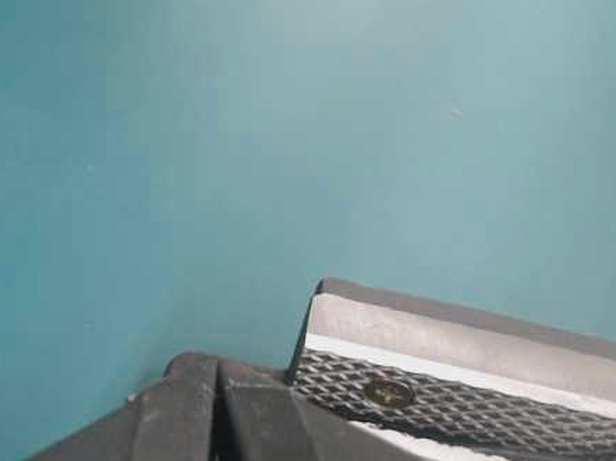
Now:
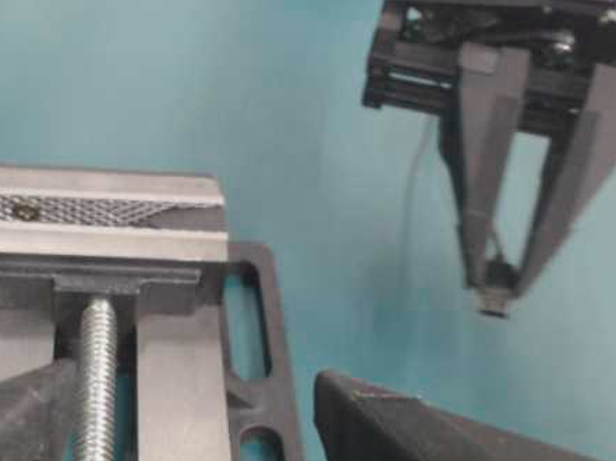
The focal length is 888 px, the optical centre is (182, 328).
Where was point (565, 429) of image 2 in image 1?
out of view
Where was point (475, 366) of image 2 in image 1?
out of view
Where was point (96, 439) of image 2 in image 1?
out of view
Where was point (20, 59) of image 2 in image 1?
[351, 76]
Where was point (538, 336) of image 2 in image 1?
out of view
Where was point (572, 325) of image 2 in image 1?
out of view
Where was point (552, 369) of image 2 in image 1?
out of view
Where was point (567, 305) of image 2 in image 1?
out of view
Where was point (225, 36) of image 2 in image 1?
out of view
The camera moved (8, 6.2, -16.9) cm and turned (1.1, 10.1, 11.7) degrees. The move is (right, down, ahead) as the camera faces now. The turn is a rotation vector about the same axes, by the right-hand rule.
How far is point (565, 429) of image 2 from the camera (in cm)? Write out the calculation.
Match in image 1: out of view, so can't triangulate
Depth by eye: about 38.3 cm
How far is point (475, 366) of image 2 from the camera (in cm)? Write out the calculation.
Match in image 1: out of view, so can't triangulate
Depth by eye: about 40.2 cm
